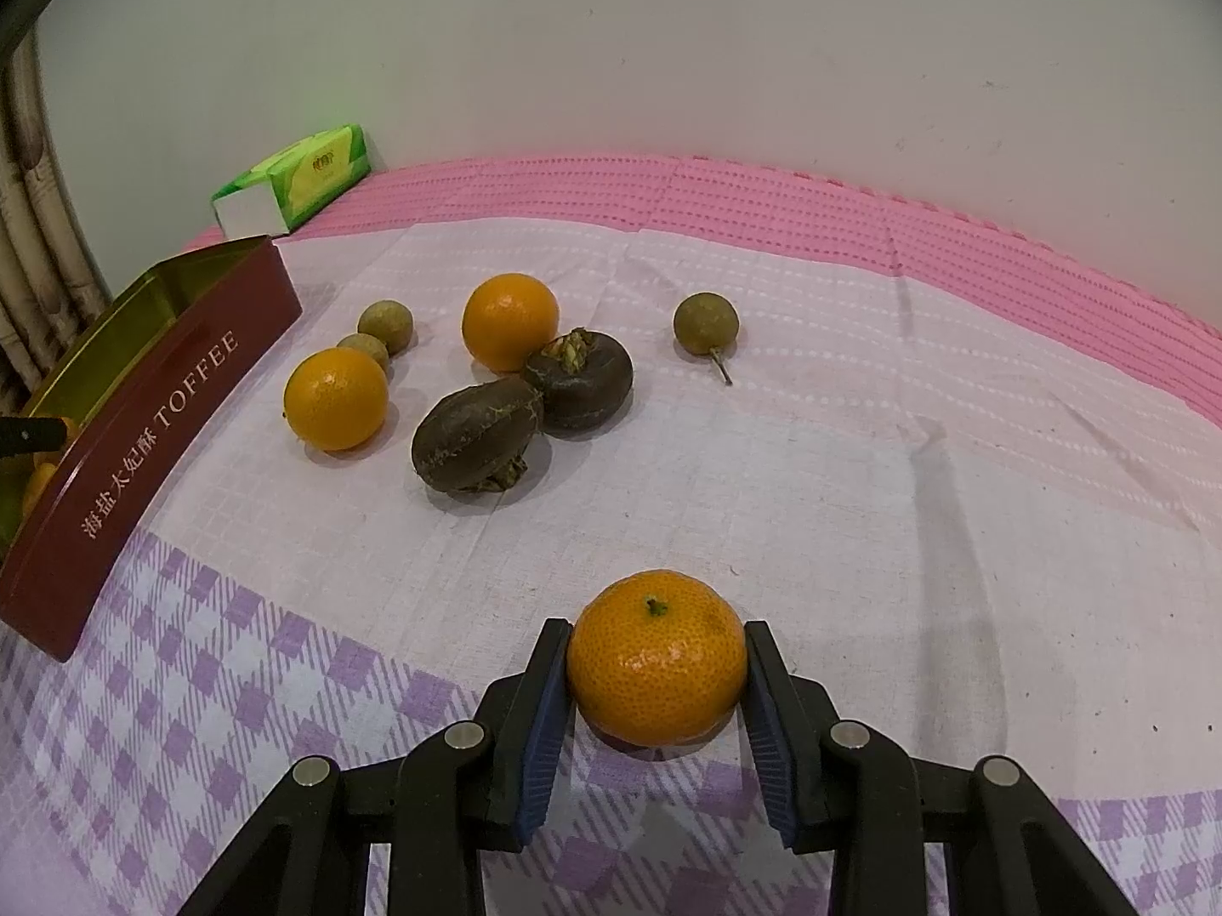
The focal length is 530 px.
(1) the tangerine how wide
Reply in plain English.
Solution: Around 1.4 in, I'd say.
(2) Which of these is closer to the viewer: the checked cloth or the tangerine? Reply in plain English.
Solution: Should be the tangerine.
